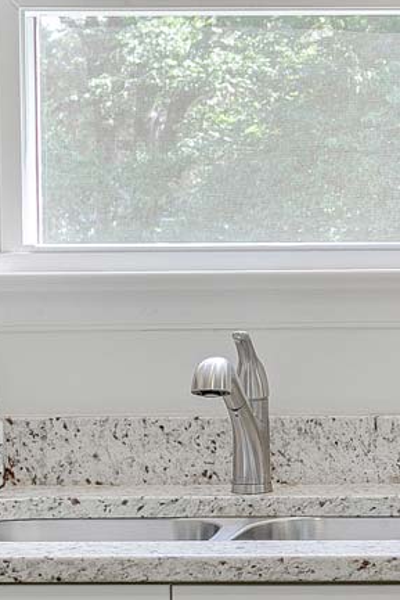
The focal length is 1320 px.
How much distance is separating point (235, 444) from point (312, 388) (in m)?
0.21

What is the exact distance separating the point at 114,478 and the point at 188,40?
0.75 meters

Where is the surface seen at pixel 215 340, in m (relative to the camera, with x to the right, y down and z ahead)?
(0.03, 0.07, 2.19)

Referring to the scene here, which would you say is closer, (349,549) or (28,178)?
(349,549)

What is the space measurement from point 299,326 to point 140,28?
577mm

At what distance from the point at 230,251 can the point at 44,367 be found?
1.21 ft

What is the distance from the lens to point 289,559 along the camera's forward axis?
64.6 inches

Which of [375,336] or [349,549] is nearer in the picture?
[349,549]

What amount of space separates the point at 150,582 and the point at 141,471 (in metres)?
0.52

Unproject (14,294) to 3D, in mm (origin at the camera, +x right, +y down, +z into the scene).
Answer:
(-305, -10, 2170)

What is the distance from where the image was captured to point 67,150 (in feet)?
7.40

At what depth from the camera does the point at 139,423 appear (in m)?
2.16

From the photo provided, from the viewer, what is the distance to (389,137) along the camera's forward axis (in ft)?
7.37

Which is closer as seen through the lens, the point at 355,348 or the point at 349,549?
the point at 349,549

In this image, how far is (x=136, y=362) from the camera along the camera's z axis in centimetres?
220

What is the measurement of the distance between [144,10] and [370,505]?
900 mm

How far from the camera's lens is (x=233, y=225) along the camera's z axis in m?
2.26

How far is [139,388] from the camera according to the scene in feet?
7.23

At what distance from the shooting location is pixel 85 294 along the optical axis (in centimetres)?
217

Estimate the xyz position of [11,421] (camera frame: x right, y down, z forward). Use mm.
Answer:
(-309, 199, 2175)

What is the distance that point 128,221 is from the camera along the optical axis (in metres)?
2.26
